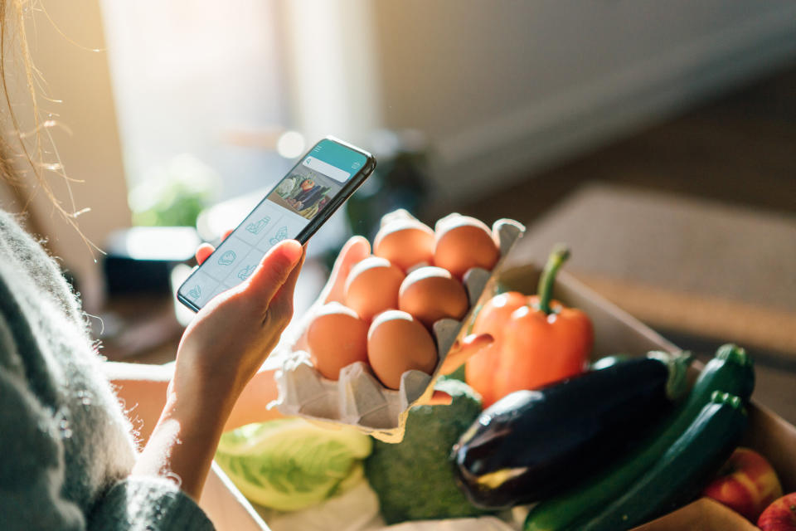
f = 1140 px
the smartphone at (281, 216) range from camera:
29.4 inches
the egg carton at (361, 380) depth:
28.4 inches
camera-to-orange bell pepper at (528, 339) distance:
33.3 inches
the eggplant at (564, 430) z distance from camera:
30.7 inches
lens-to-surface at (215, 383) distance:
25.3 inches
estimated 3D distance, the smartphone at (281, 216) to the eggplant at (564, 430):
9.5 inches
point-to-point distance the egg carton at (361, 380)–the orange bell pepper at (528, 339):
6.8 inches
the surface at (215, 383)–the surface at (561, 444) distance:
10.2 inches
